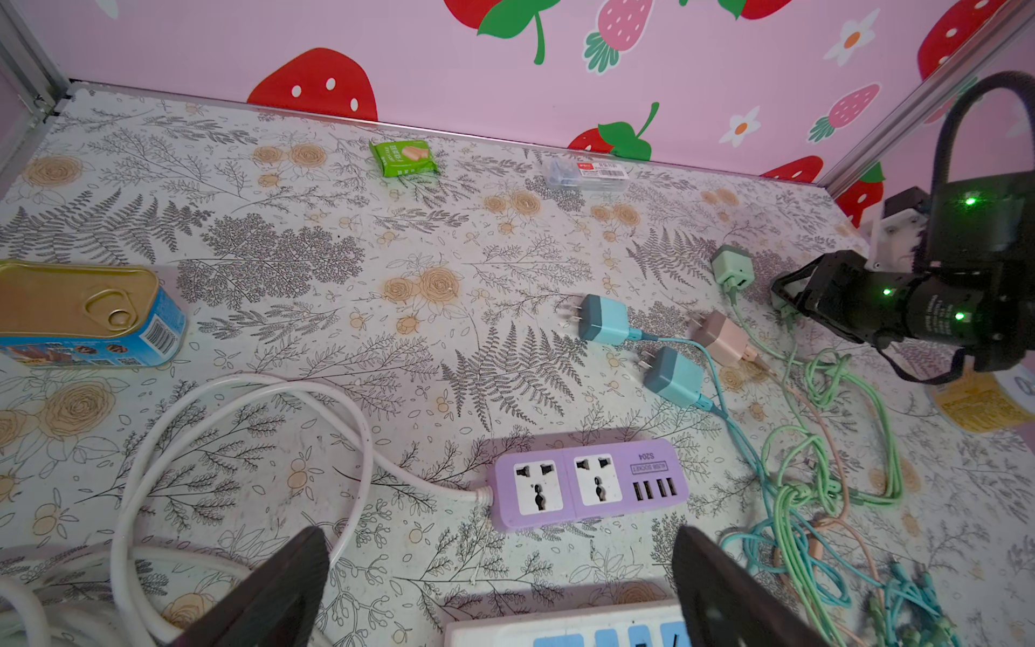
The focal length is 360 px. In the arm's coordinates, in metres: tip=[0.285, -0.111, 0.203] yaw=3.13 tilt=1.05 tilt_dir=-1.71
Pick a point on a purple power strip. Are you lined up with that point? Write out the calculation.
Purple power strip: pixel (588, 481)
Spot straight below the gripper: (439, 574)
Error right in the picture ≈ 0.107 m
Error up in the picture ≈ 0.055 m
Picture right, in the arm's axes = (cos(yaw), sin(yaw)) = (cos(3.13), sin(3.13)) = (-1.000, 0.012)
Picture up, in the arm's axes = (-sin(yaw), cos(yaw)) = (-0.012, -1.000)
Move = error right · picture right + error up · picture up = 0.107 · (-1.000, 0.012) + 0.055 · (-0.012, -1.000) = (-0.108, -0.054) m
Goal = tip + move = (0.285, -0.111) + (-0.108, -0.054) = (0.177, -0.165) m
Distance to move = √((-0.108)² + (-0.054)²) = 0.121 m
Lined up (within 0.02 m)? 0.121 ≥ 0.02, so no
